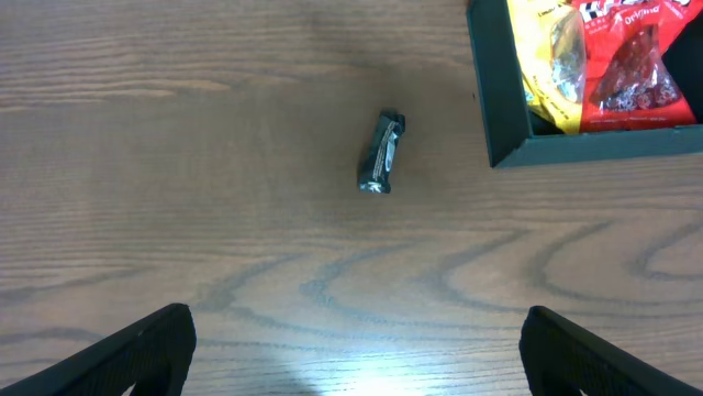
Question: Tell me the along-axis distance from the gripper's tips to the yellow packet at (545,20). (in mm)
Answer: 280 mm forward.

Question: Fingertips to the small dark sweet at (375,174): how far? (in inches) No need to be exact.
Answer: 10 in.

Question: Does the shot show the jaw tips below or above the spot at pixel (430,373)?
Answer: The jaw tips appear above the spot at pixel (430,373) in the shot.

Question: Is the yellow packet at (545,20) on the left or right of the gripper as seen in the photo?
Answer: It's right for the yellow packet at (545,20).

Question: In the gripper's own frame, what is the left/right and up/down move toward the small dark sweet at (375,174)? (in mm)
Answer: It's 19 mm right and 55 mm down in the gripper's frame.

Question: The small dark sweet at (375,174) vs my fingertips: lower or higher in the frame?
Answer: In the frame, the small dark sweet at (375,174) appears higher than the fingertips.

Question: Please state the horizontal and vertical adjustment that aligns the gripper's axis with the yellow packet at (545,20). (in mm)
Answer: The alignment correction needed for the yellow packet at (545,20) in the gripper's frame is 169 mm right and 76 mm up.

